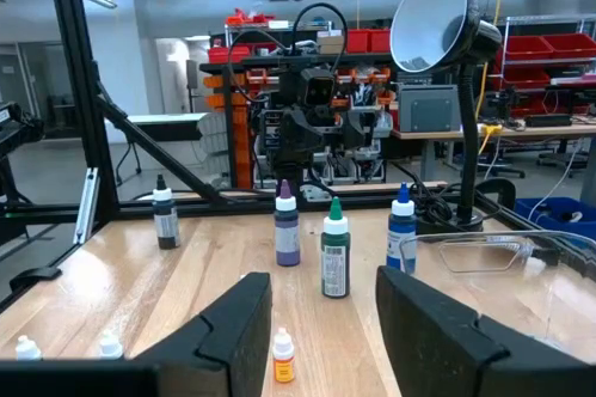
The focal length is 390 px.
Q: Along the direction of approach, how far does the tiny whitish food coloring bottle at (283, 349) lie ahead of the tips? Tell me briefly.
A: Roughly 17.0 cm.
Q: How close are the fingertips to the blue-topped bottle at (403, 206), distance-wise? Tell me briefly.
A: The blue-topped bottle at (403, 206) is 39.7 cm away.
Q: Which side of the fingers is the tiny whitish food coloring bottle at (283, 349) on, and how far over? Tell me briefly.
A: Estimate: 1.4 cm to the left.
